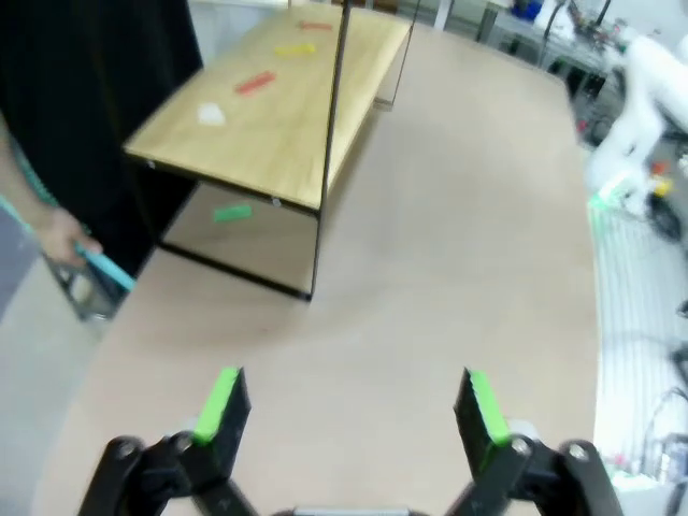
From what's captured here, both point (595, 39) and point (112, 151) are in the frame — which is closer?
point (112, 151)

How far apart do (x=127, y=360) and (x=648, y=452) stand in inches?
33.29

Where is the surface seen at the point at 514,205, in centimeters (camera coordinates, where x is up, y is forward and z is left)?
(9.2, 57.2, -25.8)

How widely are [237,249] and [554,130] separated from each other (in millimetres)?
678

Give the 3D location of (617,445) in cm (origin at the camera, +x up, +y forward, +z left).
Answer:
(-31.8, 51.7, -47.0)

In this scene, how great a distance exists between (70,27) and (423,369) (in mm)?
626

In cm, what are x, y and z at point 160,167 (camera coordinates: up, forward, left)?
(8.8, 31.9, 17.2)

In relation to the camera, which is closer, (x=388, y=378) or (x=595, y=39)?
(x=388, y=378)

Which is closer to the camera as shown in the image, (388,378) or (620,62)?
(388,378)

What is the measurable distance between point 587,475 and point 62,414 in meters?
1.533

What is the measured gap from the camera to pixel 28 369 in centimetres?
109.8

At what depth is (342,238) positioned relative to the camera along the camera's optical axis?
1.620 feet

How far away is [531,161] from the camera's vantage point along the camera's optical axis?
64.2 cm

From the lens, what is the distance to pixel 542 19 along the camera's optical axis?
1.548 m

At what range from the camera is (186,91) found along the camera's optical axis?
363 millimetres

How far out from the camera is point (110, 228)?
2.077ft

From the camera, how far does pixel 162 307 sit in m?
0.410

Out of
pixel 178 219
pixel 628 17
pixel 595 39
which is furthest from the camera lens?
pixel 628 17

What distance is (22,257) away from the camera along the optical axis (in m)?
1.313

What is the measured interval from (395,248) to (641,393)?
1.900ft

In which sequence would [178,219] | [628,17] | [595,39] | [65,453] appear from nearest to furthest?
1. [65,453]
2. [178,219]
3. [595,39]
4. [628,17]

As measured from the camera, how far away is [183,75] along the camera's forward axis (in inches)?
23.81

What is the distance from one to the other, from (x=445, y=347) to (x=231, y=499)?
38.3cm
